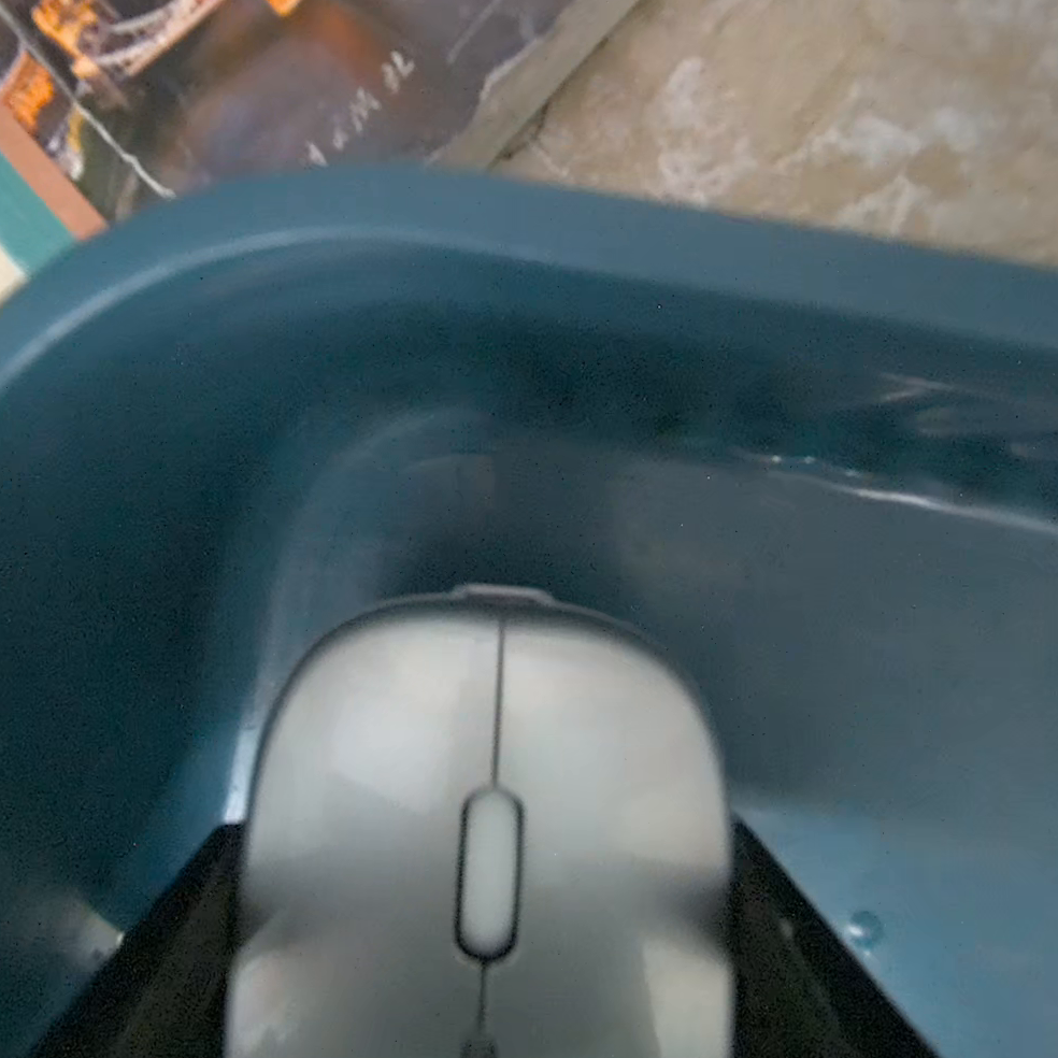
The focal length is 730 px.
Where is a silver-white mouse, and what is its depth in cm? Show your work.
Pixel: (483, 927)
Edge pixels: (244, 848), (729, 848)
Size in pixels = 729 - 244 = 485 px
Physical size: about 5.1 cm
Depth = focal length * physical size / size in pixels = 730 * 5.1 / 485 = 7.7 cm
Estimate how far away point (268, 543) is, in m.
0.121
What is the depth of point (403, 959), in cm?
7.3
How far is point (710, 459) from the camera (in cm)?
11.5
